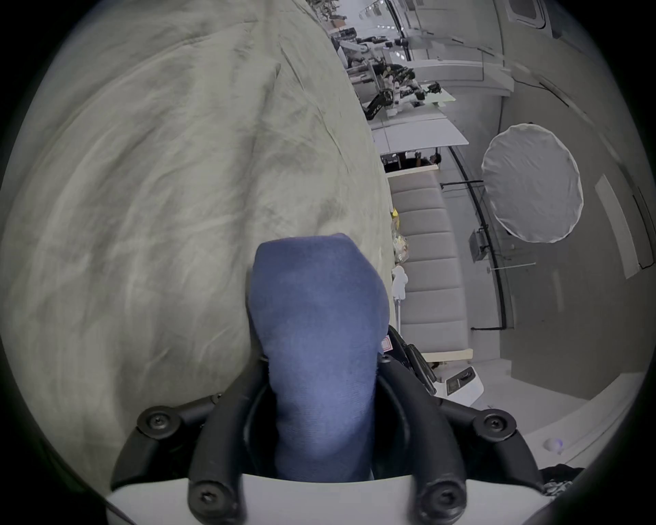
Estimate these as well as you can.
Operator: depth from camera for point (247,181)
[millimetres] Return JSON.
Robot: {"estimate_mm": 83}
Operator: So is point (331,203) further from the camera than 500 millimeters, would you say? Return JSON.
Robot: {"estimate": false}
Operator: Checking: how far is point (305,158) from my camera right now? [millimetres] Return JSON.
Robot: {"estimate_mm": 142}
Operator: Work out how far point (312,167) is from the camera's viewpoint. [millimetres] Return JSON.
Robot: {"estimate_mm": 153}
